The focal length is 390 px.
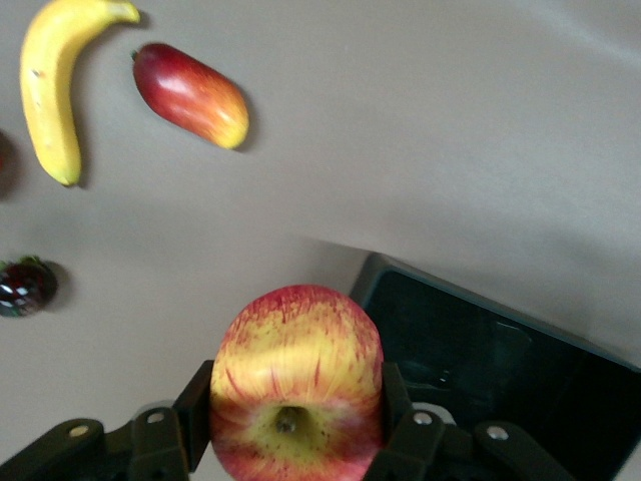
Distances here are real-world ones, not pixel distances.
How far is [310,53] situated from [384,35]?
3.03 inches

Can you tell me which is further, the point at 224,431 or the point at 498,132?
the point at 498,132

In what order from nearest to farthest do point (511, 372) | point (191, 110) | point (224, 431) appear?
point (224, 431) < point (191, 110) < point (511, 372)

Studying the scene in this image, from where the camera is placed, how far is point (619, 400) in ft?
1.388

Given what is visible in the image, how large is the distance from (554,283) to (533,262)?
0.127 feet

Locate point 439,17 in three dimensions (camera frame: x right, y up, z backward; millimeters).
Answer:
(118, 231, -392)

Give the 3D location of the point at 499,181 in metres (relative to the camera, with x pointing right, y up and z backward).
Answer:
(0.195, 0.070, -0.429)

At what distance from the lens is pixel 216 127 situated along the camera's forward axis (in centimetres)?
36.8

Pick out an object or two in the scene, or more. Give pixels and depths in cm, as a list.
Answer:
- apple (296,386): 12.1 cm
- black box (481,331): 46.5 cm

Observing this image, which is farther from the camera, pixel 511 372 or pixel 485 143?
pixel 511 372

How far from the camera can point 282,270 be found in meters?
0.446

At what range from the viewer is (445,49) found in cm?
39.8

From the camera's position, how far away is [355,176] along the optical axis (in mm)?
425

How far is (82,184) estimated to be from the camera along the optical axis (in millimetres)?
421

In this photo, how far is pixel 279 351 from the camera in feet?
0.411

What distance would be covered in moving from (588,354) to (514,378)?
92mm

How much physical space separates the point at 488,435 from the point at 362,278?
12.54 inches

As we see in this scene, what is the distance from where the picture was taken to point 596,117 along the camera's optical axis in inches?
16.39
